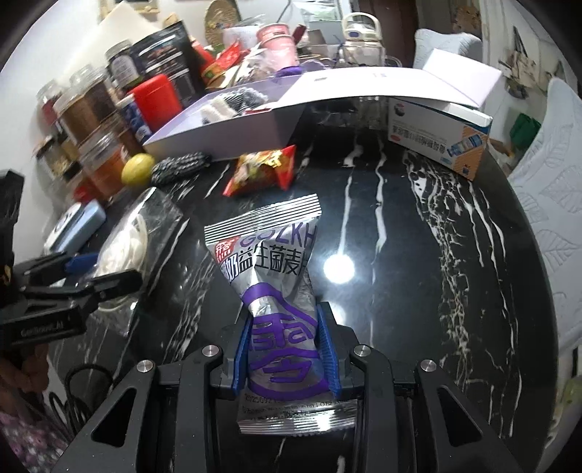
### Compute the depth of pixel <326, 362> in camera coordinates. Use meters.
0.083 m

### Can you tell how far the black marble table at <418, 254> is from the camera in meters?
0.142 m

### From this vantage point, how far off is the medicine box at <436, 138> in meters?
0.176 m

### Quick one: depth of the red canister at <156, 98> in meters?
0.291 m

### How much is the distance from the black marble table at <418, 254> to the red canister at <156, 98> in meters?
0.461 m

